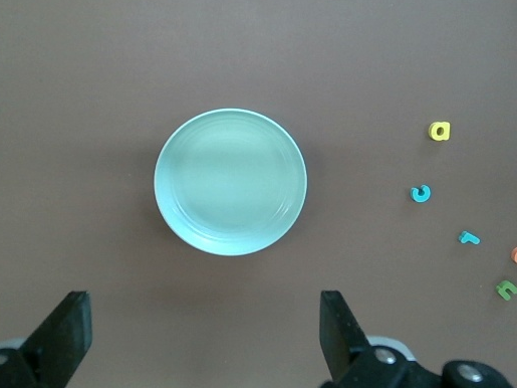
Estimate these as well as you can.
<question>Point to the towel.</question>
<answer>towel not visible</answer>
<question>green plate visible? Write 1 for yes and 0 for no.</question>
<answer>1</answer>
